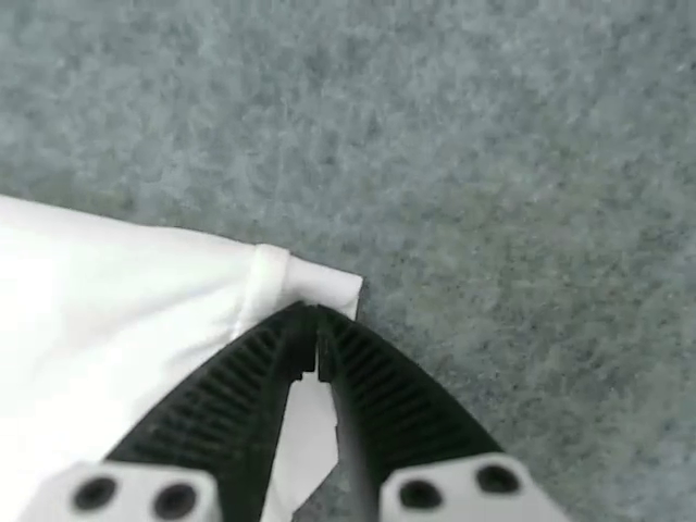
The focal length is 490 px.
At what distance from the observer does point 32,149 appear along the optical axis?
0.338ft

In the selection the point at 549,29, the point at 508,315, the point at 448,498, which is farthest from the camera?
the point at 508,315

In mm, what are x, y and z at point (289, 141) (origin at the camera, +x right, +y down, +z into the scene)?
(-11, -24, 105)

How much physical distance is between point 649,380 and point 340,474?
8.5 centimetres

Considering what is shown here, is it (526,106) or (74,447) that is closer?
(526,106)

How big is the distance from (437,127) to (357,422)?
0.06 m

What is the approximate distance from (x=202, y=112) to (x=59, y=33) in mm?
30

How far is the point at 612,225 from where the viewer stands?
114mm

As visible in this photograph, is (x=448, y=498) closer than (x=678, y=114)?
Yes

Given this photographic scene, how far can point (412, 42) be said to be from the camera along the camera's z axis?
3.91 inches

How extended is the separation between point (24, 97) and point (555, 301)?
12.5cm

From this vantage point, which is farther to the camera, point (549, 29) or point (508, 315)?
point (508, 315)

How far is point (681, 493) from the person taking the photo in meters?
0.14

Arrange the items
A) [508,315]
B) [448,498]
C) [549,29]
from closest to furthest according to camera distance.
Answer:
[448,498], [549,29], [508,315]

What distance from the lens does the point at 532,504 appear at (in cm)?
7.1

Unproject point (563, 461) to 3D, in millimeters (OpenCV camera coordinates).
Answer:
(61, 56, 136)

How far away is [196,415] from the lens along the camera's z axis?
0.09 metres

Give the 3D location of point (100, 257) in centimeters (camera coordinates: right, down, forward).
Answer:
(-5.4, 0.0, 11.1)

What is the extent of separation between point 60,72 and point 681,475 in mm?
186

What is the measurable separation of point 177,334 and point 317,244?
0.04m

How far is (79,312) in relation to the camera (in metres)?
0.12

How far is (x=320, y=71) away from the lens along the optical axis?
0.10 metres

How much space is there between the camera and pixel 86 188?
0.348 feet
